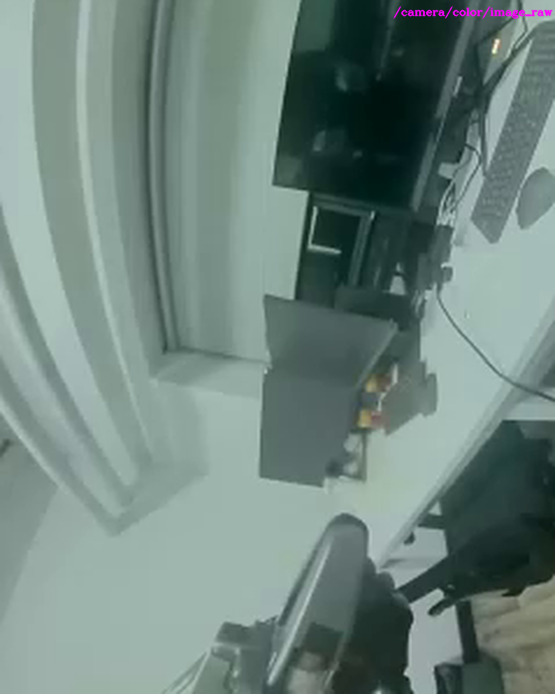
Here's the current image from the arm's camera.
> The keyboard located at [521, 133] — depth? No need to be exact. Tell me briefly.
Around 427 millimetres.
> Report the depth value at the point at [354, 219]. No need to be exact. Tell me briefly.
Approximately 1280 millimetres.
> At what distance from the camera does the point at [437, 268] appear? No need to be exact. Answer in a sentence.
It's 731 millimetres away.
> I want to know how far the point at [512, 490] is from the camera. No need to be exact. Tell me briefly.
Approximately 797 millimetres.
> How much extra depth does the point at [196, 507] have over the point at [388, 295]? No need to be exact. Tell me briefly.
Just about 1067 millimetres.
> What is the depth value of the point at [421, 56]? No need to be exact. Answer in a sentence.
The depth is 518 millimetres.
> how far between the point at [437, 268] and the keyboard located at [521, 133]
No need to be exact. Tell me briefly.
Estimated: 358 millimetres.
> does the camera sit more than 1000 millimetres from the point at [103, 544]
yes
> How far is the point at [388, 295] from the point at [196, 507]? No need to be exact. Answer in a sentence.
I'd say 1774 millimetres.
